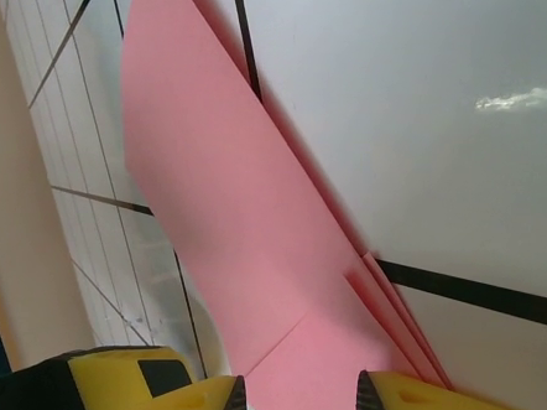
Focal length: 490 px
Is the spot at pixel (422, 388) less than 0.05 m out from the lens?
no
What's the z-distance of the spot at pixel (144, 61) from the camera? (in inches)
About 6.3 in.
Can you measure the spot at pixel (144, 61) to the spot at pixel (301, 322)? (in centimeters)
I'd say 9.8 cm.
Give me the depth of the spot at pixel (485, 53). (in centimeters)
Looks like 6.1 cm.
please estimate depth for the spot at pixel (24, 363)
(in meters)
0.684 m.
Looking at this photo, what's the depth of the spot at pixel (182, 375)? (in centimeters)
Roughly 19.2 cm.
